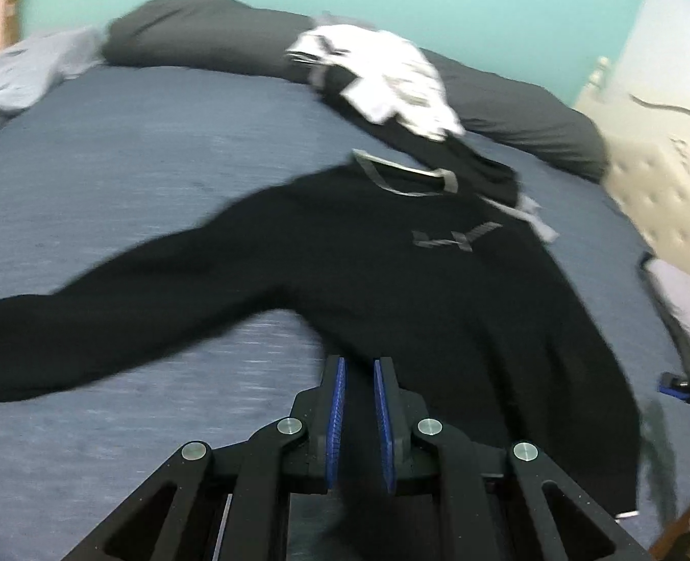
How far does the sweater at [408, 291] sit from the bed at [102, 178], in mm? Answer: 427 mm
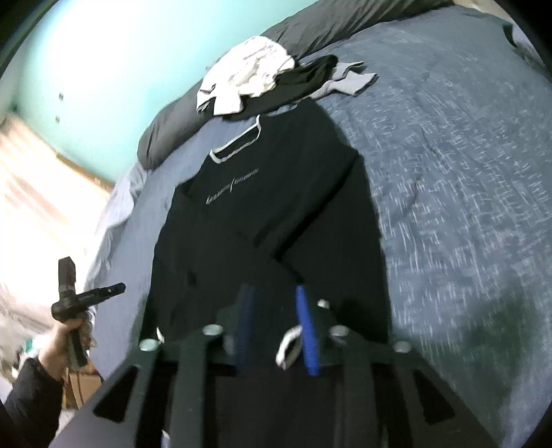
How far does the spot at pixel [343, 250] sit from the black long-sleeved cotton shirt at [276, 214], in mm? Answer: 99 mm
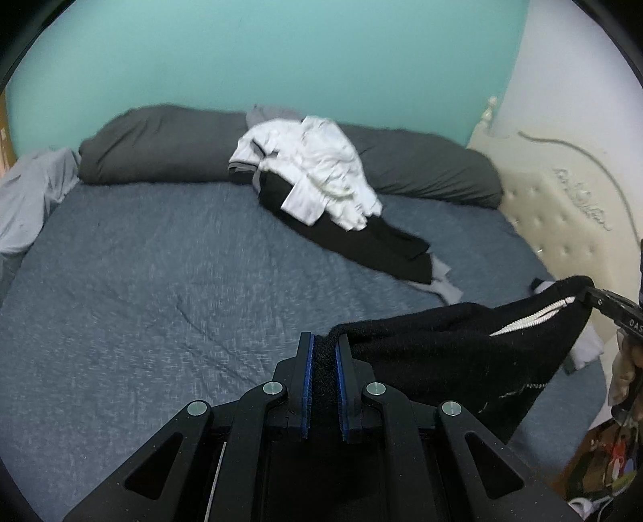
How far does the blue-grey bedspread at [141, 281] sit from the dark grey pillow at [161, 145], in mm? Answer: 452 mm
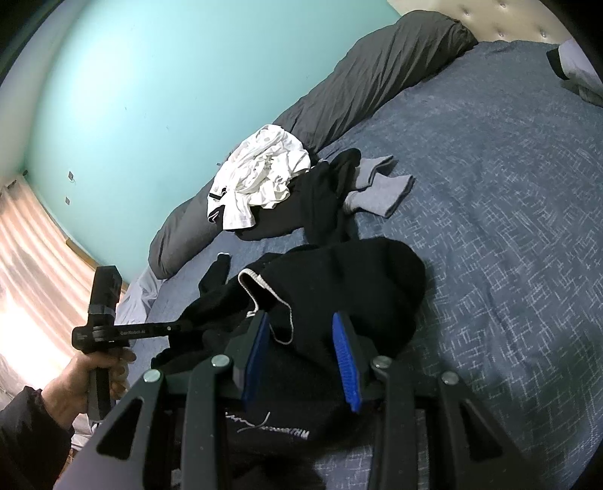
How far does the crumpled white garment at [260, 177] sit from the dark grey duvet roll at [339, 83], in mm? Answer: 421 mm
